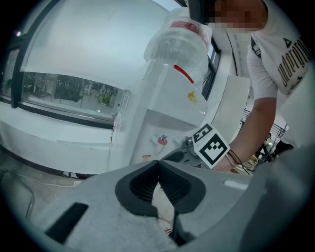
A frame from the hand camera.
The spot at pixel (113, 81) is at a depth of 56.2 cm.
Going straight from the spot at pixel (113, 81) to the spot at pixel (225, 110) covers 157.9 cm.
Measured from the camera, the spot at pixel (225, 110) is 97.1 cm away.
